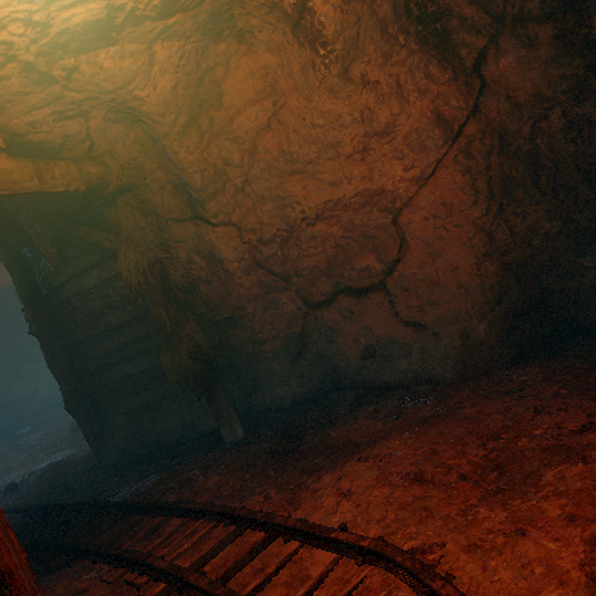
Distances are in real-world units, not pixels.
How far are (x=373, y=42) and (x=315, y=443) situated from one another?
14.5 feet

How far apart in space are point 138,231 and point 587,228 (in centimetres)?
524

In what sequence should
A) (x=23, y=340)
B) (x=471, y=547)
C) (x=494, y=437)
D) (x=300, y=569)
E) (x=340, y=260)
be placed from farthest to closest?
(x=23, y=340) → (x=340, y=260) → (x=494, y=437) → (x=300, y=569) → (x=471, y=547)

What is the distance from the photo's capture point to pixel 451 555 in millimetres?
2580

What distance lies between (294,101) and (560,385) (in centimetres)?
407

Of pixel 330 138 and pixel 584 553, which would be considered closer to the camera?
pixel 584 553

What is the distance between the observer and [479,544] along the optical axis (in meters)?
2.55

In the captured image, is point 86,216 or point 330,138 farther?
point 86,216

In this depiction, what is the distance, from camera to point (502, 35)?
5.34 metres

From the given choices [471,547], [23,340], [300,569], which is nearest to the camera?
[471,547]

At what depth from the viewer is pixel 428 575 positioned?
95.4 inches

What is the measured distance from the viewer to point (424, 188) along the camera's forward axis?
220 inches

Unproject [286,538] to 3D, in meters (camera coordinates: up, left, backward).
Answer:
(-1.74, 0.09, -3.39)

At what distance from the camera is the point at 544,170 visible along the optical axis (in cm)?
546

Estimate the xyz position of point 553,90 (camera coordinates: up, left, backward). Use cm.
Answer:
(204, -253, -526)

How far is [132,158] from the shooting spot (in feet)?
20.8

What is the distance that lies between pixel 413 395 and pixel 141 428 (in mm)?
4537

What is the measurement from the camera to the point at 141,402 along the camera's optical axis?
757cm

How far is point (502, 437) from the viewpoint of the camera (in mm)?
3751

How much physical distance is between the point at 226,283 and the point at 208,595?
4375 millimetres

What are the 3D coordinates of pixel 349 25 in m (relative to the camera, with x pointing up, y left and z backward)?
(2.75, -0.50, -5.27)

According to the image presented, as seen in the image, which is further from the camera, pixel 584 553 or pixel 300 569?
pixel 300 569

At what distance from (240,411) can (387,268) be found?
3.44m
